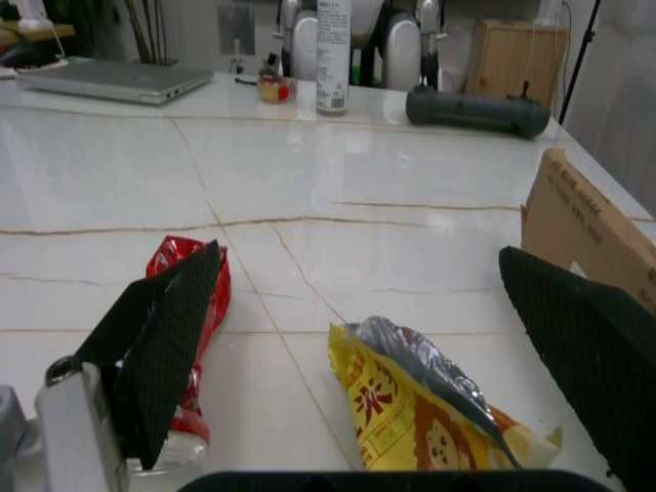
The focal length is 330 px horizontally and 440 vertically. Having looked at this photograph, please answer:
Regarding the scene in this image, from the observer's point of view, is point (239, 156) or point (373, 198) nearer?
point (373, 198)

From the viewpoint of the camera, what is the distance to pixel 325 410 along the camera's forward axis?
187 millimetres

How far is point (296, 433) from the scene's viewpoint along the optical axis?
6.95 inches

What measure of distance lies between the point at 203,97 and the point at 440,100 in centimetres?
42.2

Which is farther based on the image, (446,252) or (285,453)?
(446,252)

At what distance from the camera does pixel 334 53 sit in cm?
52.1

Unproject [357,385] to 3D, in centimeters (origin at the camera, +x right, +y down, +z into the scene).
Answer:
(1.8, 5.6, 18.2)

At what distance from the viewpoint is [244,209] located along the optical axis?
1.102ft

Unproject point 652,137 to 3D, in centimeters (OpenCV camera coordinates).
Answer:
(106.3, -27.1, 106.8)

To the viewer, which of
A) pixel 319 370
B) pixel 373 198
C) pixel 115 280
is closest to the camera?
pixel 319 370

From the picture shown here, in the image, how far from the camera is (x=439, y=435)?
151mm

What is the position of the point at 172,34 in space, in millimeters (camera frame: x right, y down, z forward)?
(-1123, -1188, 2430)

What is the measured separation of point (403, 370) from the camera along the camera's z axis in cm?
15.5

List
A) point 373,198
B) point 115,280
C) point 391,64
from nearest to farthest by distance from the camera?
point 115,280, point 373,198, point 391,64

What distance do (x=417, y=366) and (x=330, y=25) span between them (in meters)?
0.465

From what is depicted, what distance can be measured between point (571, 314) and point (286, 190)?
12.10 inches

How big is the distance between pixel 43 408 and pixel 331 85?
1.735 ft

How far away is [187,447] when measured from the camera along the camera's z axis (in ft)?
0.449

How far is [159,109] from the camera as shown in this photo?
1.847ft

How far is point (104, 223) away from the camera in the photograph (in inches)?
12.20

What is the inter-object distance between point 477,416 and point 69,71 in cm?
84.9

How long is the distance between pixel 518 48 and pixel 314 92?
1494mm

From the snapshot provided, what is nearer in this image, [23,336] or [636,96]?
[23,336]
